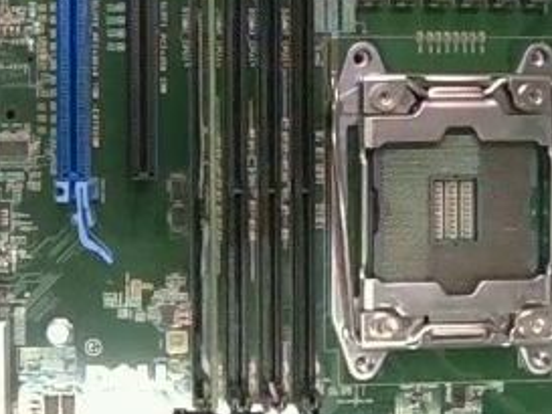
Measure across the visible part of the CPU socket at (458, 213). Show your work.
True size ≈ 8.3 cm
Opposite edges: (454, 76), (463, 346)
Apparent size = √((463 − 454)² + (346 − 76)²) = 270 px
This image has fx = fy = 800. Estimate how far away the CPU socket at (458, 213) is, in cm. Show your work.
Depth = focal length × true size ÷ apparent size = 800 × 8.3 ÷ 270 = 24.6 cm
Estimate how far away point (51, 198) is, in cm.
24.3
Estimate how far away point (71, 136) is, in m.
0.237
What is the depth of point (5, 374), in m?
0.236
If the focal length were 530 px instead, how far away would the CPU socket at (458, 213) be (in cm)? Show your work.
Depth = focal length × true size ÷ apparent size = 530 × 8.3 ÷ 270 = 16.3 cm
